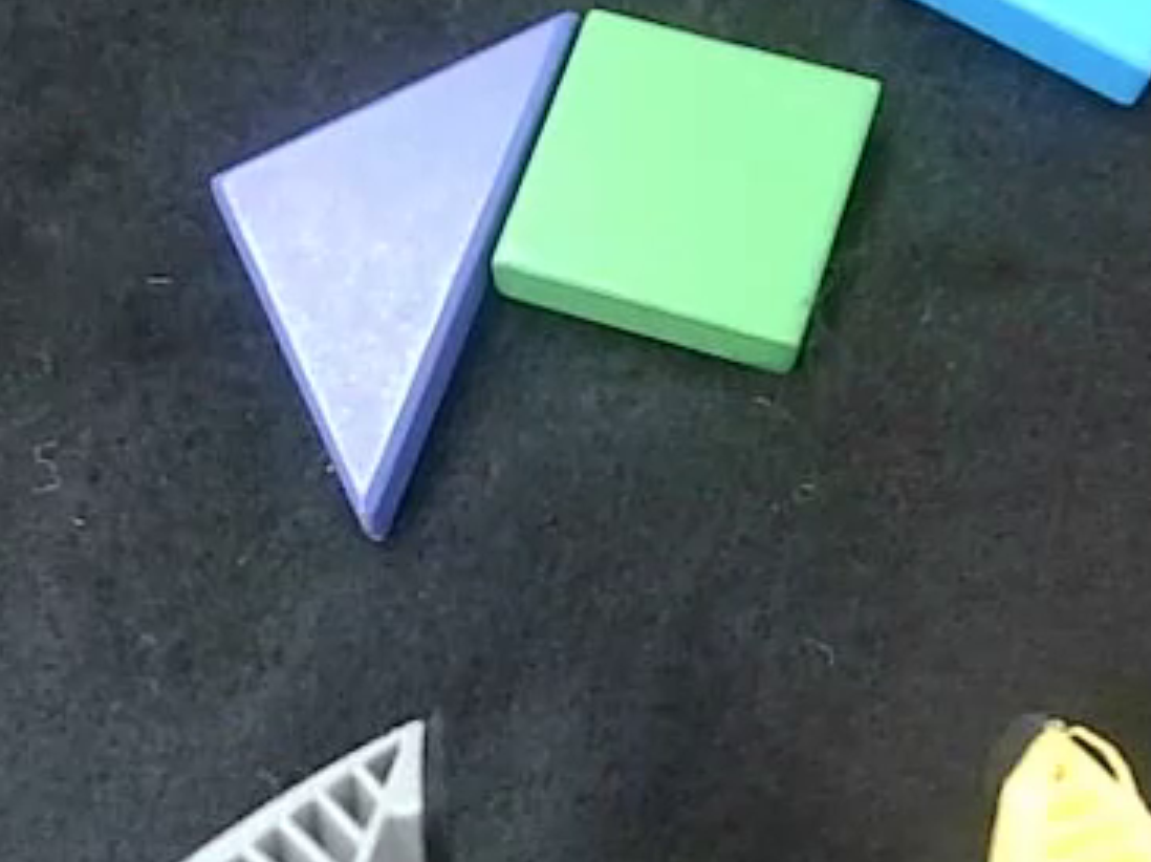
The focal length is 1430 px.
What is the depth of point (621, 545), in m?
0.168
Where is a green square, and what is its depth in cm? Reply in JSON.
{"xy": [683, 184], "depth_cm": 16.7}
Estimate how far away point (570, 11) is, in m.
0.180
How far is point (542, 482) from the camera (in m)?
0.170
